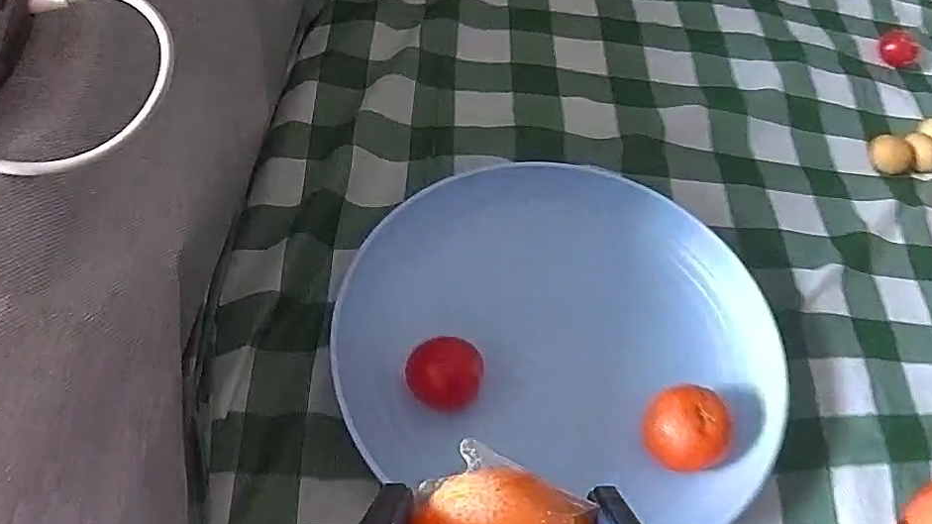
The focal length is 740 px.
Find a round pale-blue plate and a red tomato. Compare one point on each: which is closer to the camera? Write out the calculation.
Round pale-blue plate: at (593, 295), depth ≈ 34.1 cm
Red tomato: at (445, 366), depth ≈ 29.1 cm
Comparison: 29.1 < 34.1
Closer: red tomato
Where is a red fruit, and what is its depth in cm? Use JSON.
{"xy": [896, 45], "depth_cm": 47.1}
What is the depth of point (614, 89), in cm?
42.7
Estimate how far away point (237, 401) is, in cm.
28.9
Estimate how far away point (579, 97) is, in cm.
41.7
